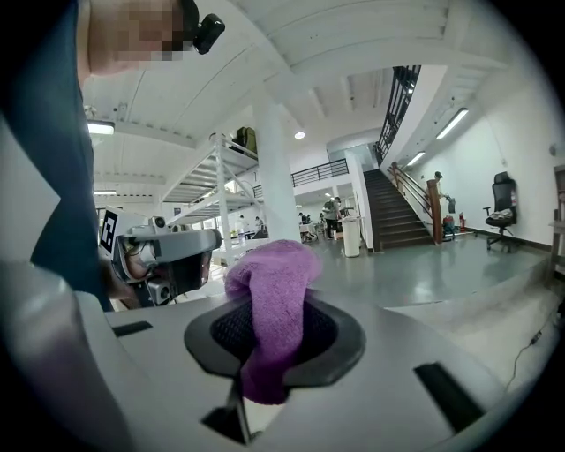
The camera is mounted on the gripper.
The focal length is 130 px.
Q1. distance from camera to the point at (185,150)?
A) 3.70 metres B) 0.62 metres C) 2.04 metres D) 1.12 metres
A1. C

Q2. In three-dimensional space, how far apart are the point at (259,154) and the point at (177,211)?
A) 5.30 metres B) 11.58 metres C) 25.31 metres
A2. A

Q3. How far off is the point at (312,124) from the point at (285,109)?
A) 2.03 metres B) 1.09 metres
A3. A

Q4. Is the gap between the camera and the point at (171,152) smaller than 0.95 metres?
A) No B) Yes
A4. A

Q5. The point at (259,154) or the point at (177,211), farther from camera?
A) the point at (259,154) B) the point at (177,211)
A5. B

